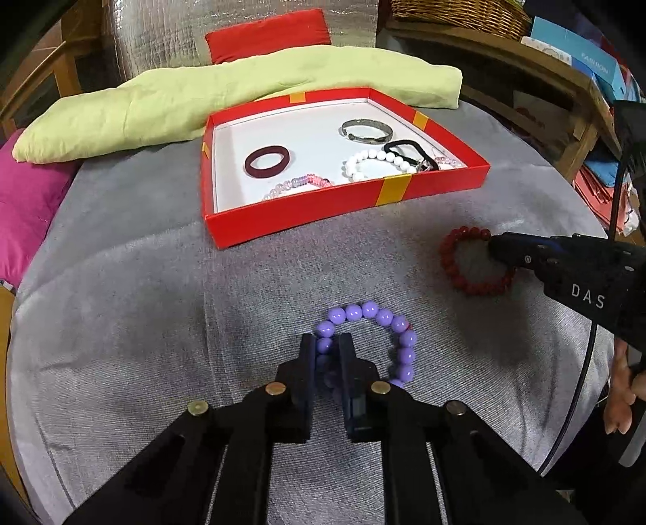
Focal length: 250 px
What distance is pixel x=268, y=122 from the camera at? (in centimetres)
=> 29.2
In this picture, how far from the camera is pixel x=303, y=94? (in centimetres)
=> 30.7
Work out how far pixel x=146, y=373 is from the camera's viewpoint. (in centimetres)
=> 11.5
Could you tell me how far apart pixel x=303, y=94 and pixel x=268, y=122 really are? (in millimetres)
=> 83
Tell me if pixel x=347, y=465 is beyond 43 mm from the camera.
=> yes
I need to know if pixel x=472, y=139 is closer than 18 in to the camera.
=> yes
